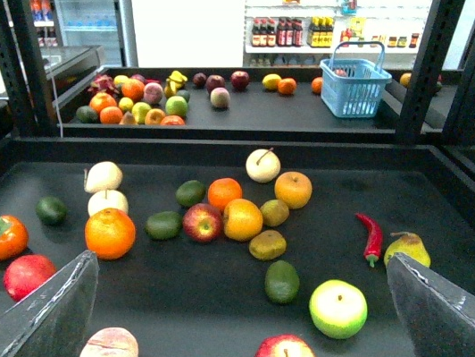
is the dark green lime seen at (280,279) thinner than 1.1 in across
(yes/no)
no

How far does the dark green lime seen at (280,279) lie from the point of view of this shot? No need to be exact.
roughly 0.59 m

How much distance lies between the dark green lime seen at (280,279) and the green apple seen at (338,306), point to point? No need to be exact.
roughly 0.10 m

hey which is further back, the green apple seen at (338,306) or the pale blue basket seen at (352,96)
the pale blue basket

